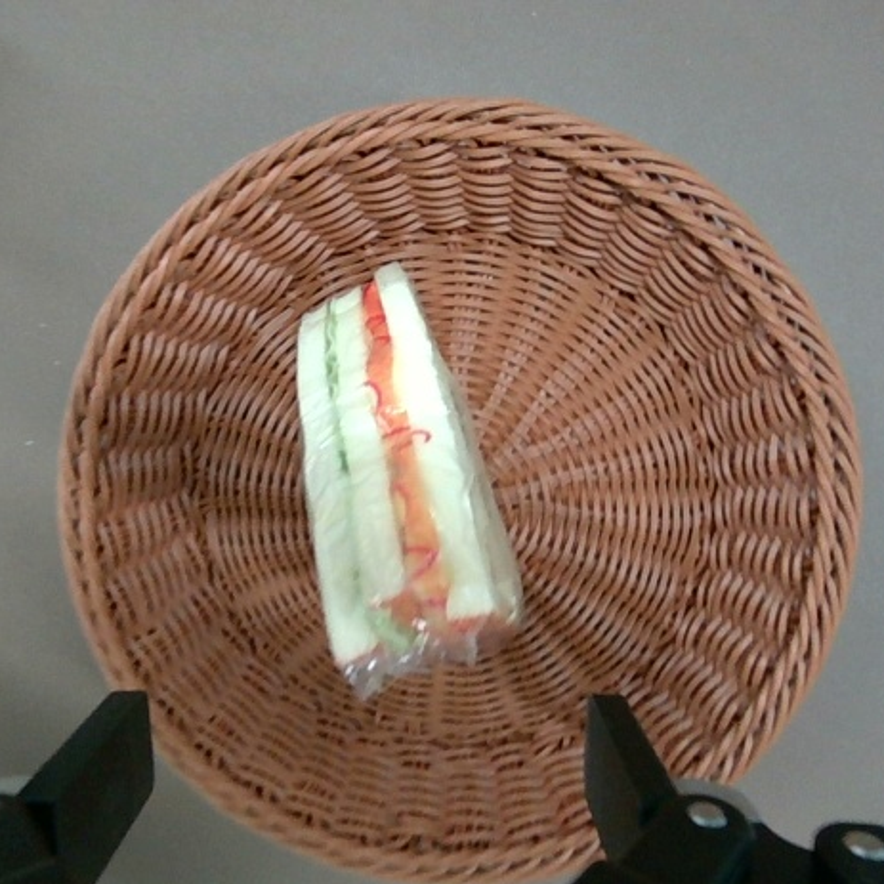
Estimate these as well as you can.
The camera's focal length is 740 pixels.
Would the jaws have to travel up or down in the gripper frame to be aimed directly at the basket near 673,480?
up
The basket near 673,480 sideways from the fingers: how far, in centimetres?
right: 11.3 cm
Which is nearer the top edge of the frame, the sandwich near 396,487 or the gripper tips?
the sandwich near 396,487
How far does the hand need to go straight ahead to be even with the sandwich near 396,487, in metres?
~0.061 m
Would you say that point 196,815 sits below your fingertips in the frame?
yes
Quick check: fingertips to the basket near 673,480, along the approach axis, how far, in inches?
~5.7 in
